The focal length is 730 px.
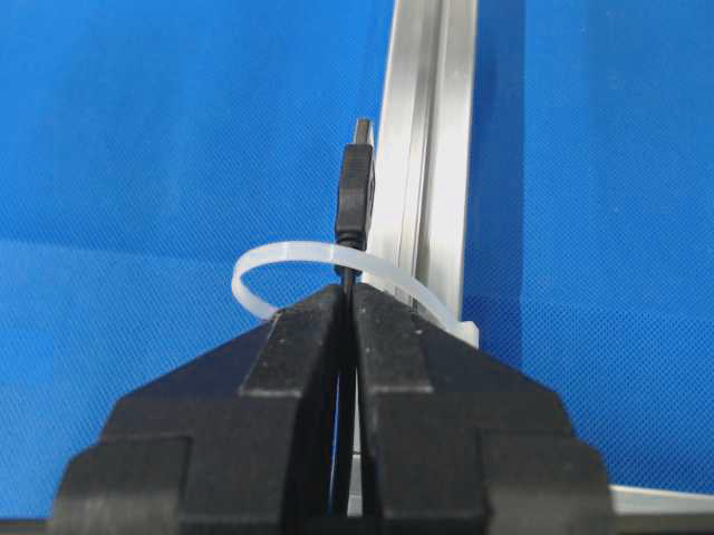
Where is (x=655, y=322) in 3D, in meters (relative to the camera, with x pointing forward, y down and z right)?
(0.225, 0.014, 0.094)

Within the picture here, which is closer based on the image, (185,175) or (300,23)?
(185,175)

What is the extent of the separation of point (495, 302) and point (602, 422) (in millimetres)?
48

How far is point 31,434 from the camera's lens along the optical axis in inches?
8.31

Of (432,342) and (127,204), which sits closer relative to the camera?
(432,342)

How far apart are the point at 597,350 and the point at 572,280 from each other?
0.025 meters

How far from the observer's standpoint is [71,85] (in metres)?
0.274

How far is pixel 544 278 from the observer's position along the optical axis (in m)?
0.233

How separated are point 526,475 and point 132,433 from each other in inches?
1.57

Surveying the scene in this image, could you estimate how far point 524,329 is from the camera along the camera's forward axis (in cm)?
22.5

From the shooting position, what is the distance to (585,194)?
24.8 centimetres

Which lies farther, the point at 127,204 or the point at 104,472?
the point at 127,204

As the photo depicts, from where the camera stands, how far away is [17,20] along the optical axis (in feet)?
0.953

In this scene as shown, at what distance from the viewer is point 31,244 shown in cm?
24.1

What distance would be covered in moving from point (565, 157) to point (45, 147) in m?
0.185

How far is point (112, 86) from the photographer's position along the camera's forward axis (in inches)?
10.77

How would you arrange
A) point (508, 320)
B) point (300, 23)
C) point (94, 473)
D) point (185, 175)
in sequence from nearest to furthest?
point (94, 473) < point (508, 320) < point (185, 175) < point (300, 23)

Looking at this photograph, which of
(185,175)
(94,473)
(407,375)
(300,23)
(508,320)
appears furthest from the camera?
(300,23)

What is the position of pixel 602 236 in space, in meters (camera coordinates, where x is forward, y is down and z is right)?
(0.240, -0.014, 0.083)

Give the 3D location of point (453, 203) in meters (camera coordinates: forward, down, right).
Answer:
(0.211, -0.022, 0.029)

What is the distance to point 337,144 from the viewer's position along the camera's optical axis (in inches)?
10.20

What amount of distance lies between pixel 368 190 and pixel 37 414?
12.4 centimetres

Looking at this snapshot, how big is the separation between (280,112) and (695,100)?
0.501ft
